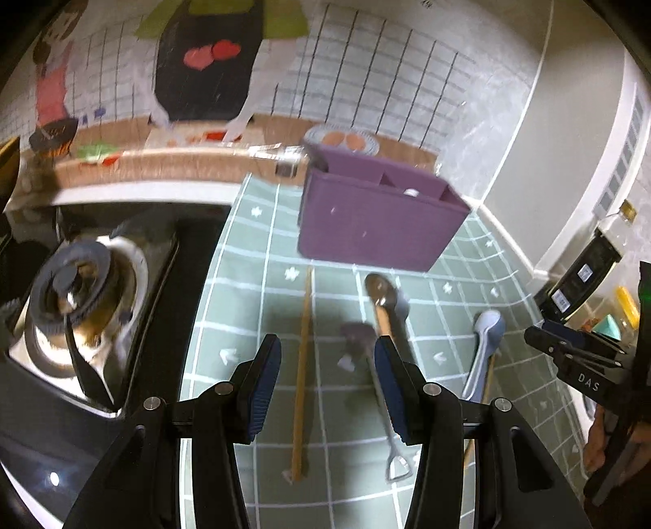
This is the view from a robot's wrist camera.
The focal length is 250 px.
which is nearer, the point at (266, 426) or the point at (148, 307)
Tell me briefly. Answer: The point at (266, 426) is nearer.
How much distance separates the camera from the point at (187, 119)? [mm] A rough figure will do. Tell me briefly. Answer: Approximately 287 mm.
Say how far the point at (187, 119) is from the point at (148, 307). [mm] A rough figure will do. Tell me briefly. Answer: Straight line: 294 mm.
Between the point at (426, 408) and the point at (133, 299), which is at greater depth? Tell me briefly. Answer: That would be the point at (133, 299).
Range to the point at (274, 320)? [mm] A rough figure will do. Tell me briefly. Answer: Around 218 mm.
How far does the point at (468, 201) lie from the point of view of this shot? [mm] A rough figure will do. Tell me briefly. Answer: Approximately 434 mm.
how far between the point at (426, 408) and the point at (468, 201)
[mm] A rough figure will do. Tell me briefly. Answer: Just about 486 mm.
